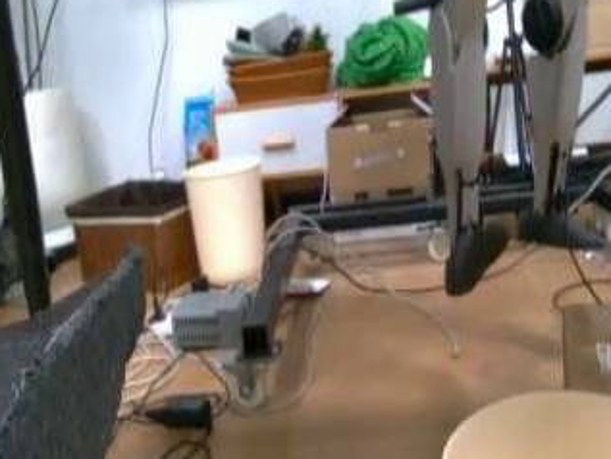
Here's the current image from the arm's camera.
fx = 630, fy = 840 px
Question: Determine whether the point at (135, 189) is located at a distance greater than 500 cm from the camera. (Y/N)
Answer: N

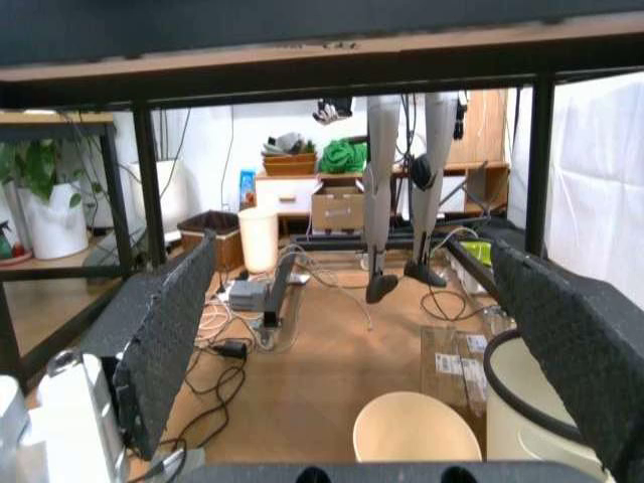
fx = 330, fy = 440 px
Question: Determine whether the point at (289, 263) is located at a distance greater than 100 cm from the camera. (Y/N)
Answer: Y

